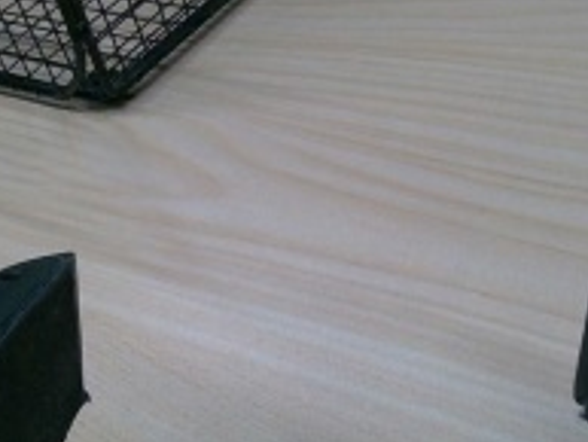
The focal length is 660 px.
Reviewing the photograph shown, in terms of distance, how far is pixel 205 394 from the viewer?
0.148 m

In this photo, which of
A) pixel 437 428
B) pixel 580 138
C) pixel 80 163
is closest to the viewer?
pixel 437 428

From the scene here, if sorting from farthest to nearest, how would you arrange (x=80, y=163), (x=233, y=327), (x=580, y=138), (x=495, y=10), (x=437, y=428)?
(x=495, y=10), (x=80, y=163), (x=580, y=138), (x=233, y=327), (x=437, y=428)

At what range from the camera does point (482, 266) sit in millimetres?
162

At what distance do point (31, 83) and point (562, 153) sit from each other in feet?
0.617

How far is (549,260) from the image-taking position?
16.0cm

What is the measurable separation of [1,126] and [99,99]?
0.039 m

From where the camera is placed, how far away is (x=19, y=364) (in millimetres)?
68

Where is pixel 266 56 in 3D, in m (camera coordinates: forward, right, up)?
(0.248, -0.010, 0.061)

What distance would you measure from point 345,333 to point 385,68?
111 mm

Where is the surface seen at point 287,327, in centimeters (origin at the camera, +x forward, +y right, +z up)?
(15.8, -0.2, -2.5)

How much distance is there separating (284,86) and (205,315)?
99 mm

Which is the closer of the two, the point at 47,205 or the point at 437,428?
the point at 437,428

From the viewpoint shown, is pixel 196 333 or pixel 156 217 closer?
pixel 196 333

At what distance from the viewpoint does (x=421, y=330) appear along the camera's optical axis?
151 mm

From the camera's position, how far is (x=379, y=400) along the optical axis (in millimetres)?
140

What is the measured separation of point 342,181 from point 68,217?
0.274 ft

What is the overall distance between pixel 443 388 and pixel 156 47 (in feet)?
0.562

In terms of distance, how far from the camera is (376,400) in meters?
0.140

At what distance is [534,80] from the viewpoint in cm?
21.2

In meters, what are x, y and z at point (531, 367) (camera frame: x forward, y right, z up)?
(0.140, 0.050, -0.031)

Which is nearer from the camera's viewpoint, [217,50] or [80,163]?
[80,163]

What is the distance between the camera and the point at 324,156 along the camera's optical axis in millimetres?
201
